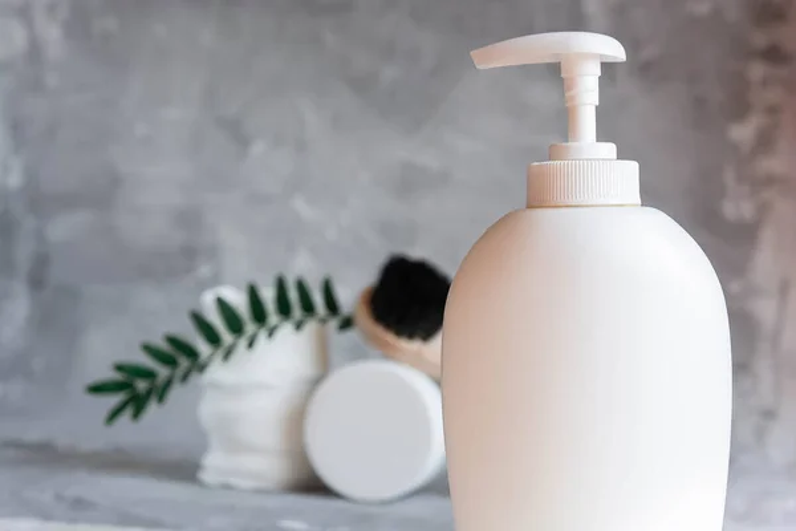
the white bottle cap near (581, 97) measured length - 6 centimetres
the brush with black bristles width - 5 centimetres
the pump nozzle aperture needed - 5 centimetres
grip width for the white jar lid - 6 centimetres
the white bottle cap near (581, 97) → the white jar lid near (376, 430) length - 19 centimetres
